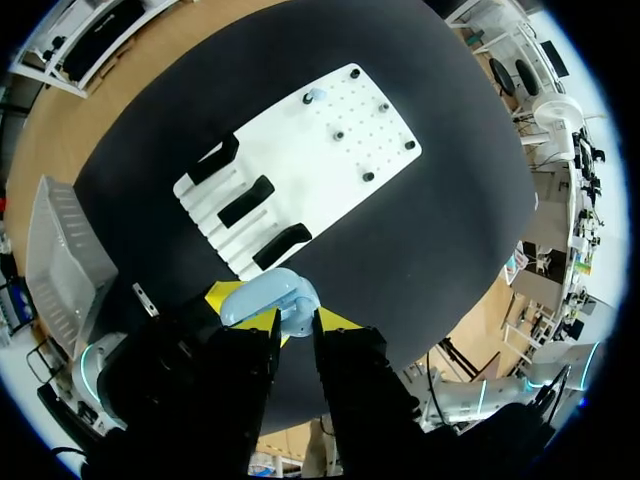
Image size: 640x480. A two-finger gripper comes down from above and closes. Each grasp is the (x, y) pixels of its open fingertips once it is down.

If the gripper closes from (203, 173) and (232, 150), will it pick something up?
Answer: No

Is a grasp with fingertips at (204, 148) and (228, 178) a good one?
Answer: Yes

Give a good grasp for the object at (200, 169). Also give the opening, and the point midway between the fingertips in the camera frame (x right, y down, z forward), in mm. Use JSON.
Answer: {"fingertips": [[208, 148], [227, 176]], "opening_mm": 43, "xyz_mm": [-100, -81, 215]}

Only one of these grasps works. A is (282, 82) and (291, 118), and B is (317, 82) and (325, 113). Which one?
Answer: B

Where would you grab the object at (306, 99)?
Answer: [[310, 86], [315, 109]]

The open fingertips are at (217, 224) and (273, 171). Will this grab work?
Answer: Yes

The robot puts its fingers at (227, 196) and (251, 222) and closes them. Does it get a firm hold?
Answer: Yes

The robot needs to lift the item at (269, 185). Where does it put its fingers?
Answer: [[236, 187], [259, 217]]

